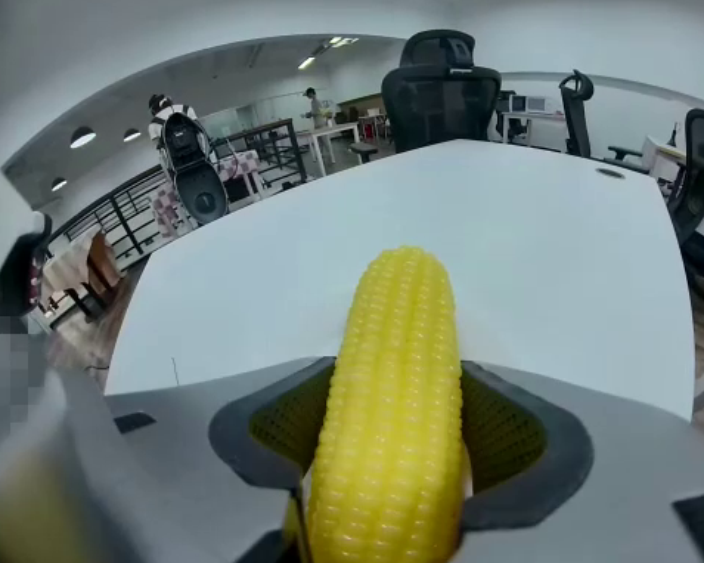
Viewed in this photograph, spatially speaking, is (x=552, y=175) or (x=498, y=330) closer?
(x=498, y=330)

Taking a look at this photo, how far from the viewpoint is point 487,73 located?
503 mm

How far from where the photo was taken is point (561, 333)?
10.2 centimetres

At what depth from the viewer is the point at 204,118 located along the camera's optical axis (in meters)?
4.62

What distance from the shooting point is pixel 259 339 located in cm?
16.9

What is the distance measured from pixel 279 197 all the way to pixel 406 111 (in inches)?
21.24

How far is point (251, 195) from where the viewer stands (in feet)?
9.64

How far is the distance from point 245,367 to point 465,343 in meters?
0.14

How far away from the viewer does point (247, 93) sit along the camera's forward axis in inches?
188.04

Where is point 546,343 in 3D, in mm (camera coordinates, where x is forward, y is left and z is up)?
(103, -114, -42)

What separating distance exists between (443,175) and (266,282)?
34.6 centimetres

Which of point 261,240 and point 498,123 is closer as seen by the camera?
point 261,240

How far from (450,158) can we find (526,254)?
1.287 feet

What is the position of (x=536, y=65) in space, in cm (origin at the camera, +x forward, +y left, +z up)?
(183.9, -285.7, 349.4)

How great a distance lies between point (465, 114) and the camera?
63.0cm

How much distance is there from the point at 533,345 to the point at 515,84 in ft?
16.23

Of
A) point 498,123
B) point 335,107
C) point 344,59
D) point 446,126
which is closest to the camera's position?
point 446,126

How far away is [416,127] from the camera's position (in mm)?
661

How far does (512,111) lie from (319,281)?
380.8 cm

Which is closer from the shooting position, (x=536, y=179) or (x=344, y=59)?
(x=536, y=179)

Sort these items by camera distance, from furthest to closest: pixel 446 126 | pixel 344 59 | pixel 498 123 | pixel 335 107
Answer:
pixel 335 107 → pixel 344 59 → pixel 498 123 → pixel 446 126

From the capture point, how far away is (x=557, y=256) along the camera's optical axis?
0.15 meters

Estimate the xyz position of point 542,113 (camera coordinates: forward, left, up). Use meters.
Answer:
(1.821, -2.506, 2.262)
